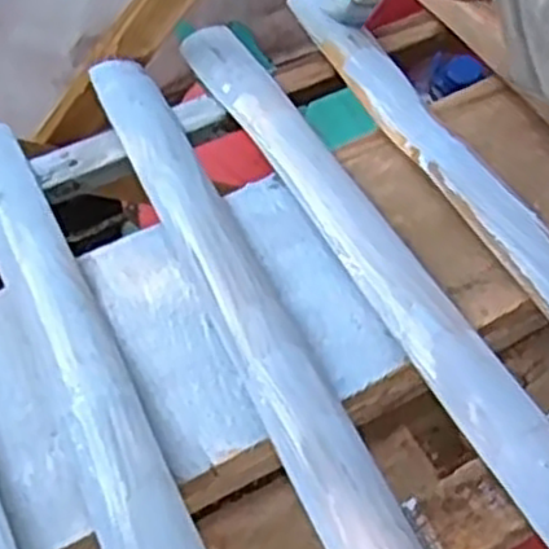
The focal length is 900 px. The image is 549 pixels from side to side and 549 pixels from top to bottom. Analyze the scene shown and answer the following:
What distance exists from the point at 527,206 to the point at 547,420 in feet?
0.48

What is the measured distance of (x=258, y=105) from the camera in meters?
0.64

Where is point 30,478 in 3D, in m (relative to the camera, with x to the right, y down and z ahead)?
(-0.130, 0.109, 0.503)

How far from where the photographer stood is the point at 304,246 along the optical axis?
0.57m

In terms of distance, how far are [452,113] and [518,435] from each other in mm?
259

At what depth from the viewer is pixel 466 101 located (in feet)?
2.06

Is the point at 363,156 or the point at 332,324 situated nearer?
the point at 332,324

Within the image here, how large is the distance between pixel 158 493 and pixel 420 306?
0.571 feet

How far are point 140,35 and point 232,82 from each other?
0.08 meters

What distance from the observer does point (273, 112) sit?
0.63 m

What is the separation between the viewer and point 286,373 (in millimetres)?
487

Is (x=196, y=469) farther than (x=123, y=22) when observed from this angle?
No

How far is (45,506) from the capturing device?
1.617 feet

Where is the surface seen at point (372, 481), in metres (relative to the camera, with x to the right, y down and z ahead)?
(0.049, 0.102, 0.448)

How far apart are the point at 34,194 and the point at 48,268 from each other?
0.07 meters

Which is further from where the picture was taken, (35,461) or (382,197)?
(382,197)

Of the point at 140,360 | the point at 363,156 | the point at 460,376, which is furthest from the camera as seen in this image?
the point at 363,156

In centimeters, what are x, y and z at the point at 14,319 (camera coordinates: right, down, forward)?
(-15.5, 2.6, 55.8)

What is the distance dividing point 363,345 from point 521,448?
11.7 cm

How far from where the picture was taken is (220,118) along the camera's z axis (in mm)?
639

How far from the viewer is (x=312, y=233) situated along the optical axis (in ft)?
1.88

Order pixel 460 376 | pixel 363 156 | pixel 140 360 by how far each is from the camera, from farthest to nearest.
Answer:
pixel 363 156 > pixel 140 360 > pixel 460 376

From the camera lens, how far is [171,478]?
47.5 cm
